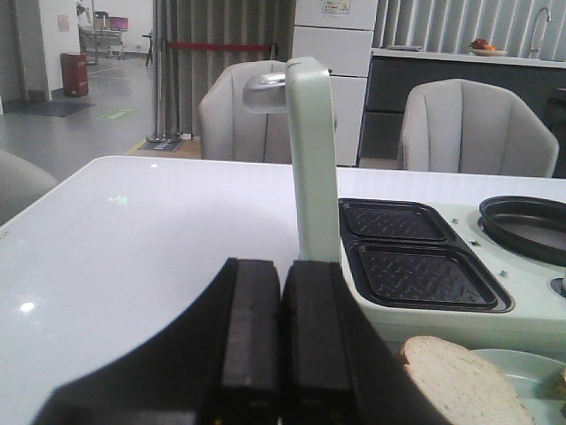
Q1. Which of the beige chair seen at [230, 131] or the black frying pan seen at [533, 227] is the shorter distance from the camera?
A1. the black frying pan

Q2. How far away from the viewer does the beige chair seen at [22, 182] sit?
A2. roughly 687 millimeters

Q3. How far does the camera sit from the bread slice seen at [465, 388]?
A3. roughly 319 millimeters

